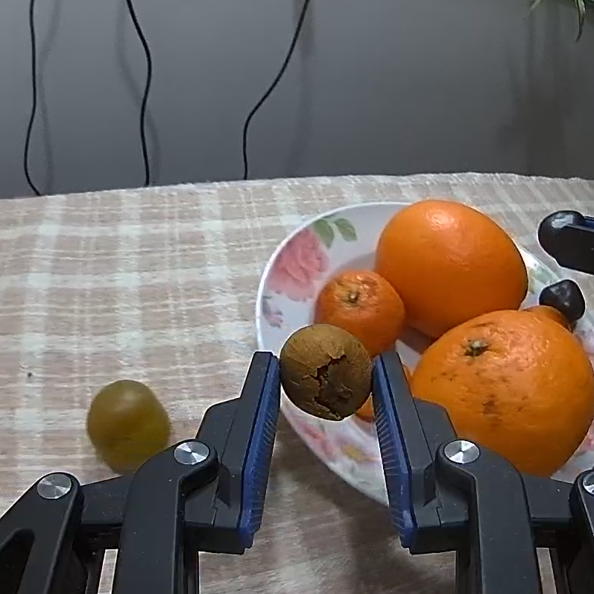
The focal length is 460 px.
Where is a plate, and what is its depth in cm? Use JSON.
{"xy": [337, 241], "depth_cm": 23.8}
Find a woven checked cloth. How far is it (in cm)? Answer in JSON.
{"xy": [76, 295], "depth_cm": 20.5}
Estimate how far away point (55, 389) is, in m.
0.17
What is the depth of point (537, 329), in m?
0.15
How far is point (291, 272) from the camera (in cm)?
21.1
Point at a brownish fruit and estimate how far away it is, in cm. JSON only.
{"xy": [126, 416], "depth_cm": 14.3}
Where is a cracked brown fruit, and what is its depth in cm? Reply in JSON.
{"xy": [325, 363], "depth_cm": 11.5}
